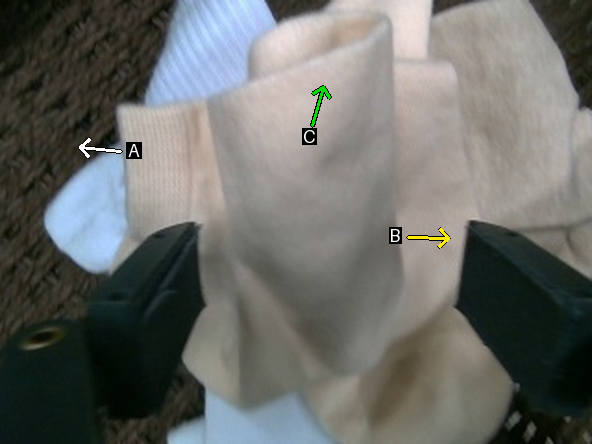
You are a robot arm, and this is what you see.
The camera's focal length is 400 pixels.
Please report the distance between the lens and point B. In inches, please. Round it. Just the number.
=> 5
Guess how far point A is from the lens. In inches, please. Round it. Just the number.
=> 6
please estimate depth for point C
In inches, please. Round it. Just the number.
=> 3
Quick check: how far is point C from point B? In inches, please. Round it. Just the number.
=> 3
